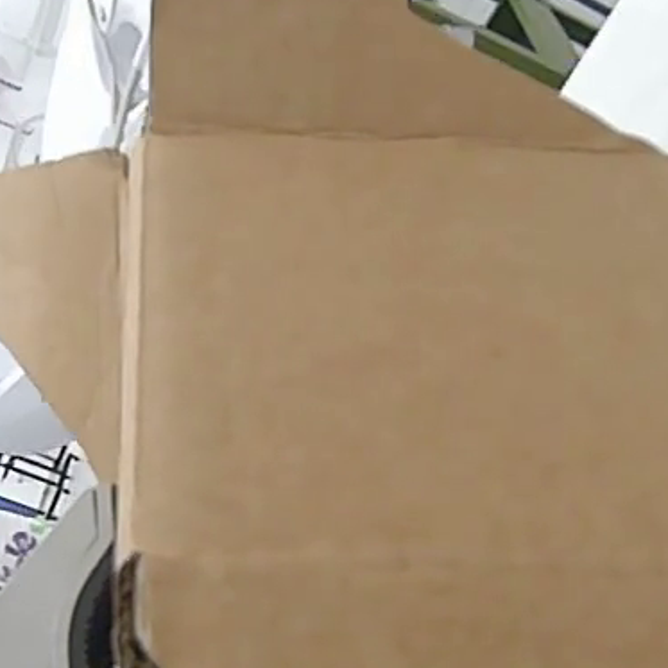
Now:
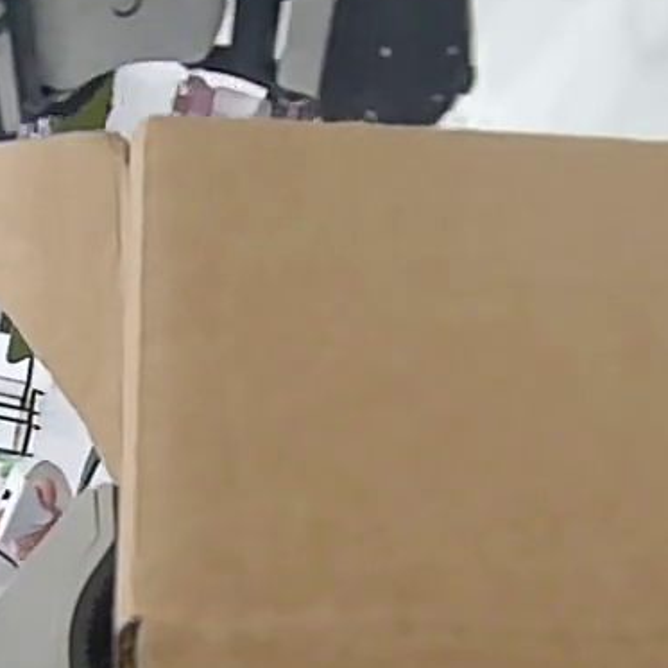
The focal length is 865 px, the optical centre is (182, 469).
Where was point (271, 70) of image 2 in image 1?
hidden
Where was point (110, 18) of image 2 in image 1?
hidden
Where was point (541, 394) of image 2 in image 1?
moved
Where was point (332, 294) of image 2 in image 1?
moved
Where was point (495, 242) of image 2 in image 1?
moved
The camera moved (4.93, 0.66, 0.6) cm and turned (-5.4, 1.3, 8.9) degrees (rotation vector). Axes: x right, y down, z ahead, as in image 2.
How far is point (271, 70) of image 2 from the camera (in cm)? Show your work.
Same point in image 1: hidden, so can't triangulate
Depth ≈ 24.0 cm
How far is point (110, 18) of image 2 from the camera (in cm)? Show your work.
Same point in image 1: hidden, so can't triangulate
Depth ≈ 23.0 cm
